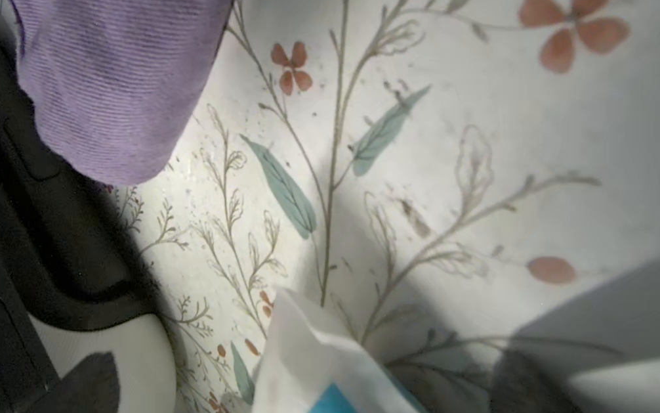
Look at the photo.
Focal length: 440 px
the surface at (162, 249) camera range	21.5 cm.
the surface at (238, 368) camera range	20.7 cm.
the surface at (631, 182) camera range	7.1 cm.
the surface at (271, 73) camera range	11.3 cm.
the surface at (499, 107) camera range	7.8 cm.
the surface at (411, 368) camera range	12.6 cm.
